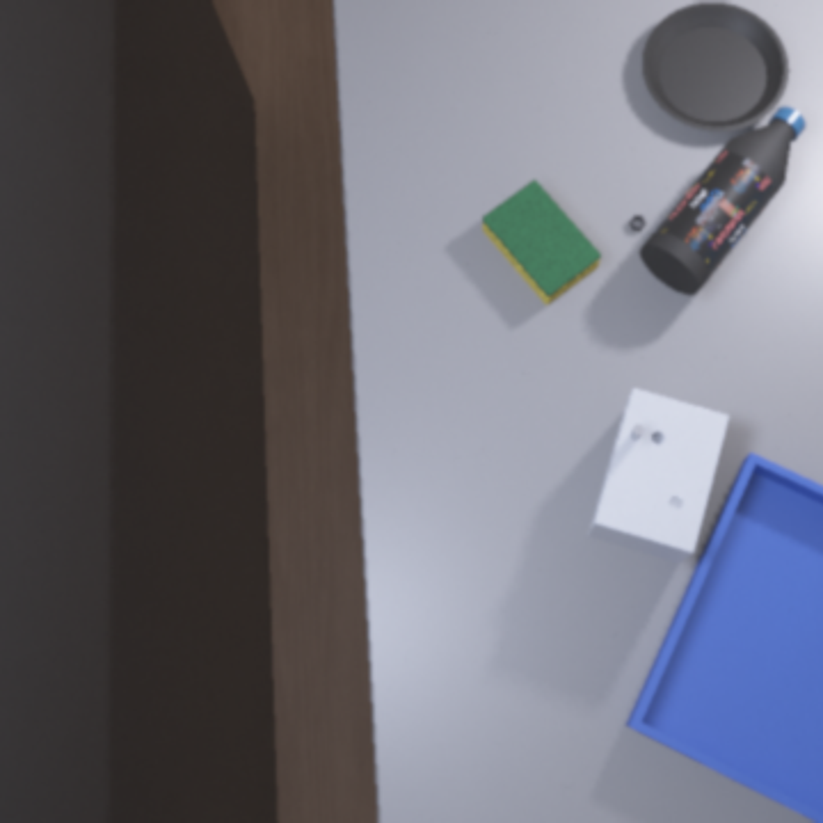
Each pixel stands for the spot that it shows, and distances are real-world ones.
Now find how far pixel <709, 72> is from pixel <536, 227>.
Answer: 0.23 m
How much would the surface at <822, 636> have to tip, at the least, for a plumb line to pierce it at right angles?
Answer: 0 deg
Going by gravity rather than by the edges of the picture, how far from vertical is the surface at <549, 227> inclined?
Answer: 90 deg
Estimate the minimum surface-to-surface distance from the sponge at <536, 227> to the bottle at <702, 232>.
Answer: 0.03 m
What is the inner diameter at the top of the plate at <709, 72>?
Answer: 0.12 m
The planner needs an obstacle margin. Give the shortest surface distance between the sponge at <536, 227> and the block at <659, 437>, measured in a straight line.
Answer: 0.11 m
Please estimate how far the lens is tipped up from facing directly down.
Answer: 16 deg
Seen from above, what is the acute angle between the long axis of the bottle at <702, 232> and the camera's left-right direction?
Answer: 50 deg
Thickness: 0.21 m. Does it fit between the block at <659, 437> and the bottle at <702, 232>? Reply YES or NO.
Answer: NO
